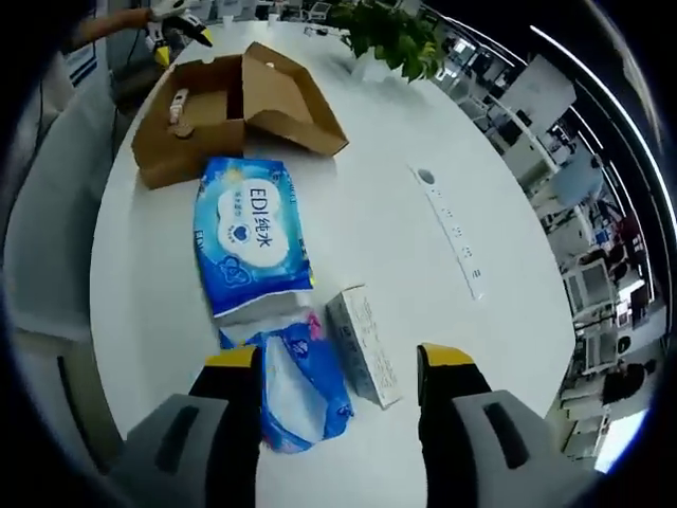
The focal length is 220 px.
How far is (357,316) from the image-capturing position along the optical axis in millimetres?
188

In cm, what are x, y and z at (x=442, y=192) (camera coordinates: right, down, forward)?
(20.8, -11.8, 40.6)

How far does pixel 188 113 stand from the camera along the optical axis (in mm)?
302

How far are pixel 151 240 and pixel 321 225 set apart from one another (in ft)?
0.752

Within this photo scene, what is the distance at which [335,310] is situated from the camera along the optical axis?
22.0 centimetres

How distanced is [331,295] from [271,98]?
0.313 meters

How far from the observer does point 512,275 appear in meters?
0.383

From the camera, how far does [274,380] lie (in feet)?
0.499

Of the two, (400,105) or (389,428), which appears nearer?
(389,428)

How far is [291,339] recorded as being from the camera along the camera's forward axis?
17.5 cm

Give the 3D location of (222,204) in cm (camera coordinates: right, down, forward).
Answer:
(-12.5, -4.9, 21.2)

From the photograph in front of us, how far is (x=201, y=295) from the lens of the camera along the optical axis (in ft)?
0.684

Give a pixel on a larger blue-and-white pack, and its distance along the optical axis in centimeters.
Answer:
(249,237), 20.9 centimeters

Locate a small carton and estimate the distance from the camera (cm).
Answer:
[362,344], 17.8 cm

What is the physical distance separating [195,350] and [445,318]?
326 mm

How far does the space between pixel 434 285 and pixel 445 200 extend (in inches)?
7.43

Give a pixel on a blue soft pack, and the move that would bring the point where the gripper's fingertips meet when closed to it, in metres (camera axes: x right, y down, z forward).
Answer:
(302, 387), offset (-0.042, 0.056, 0.026)

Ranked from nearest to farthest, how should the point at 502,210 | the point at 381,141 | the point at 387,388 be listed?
the point at 387,388 < the point at 381,141 < the point at 502,210

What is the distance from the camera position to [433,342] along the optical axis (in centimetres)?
26.7

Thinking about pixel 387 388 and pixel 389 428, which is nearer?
pixel 387 388
